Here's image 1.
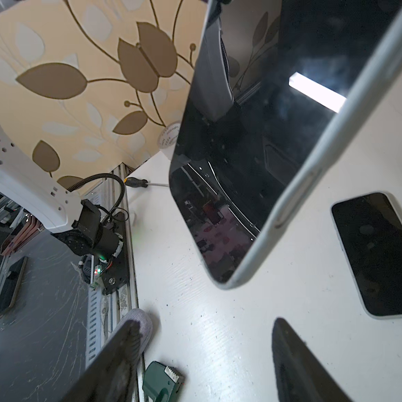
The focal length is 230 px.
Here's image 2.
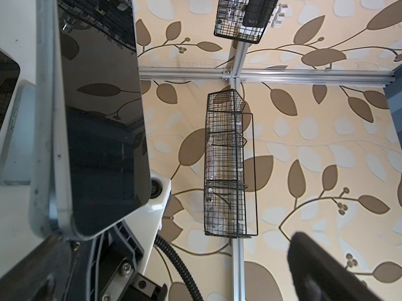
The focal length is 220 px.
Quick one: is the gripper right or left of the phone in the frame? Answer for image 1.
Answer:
left
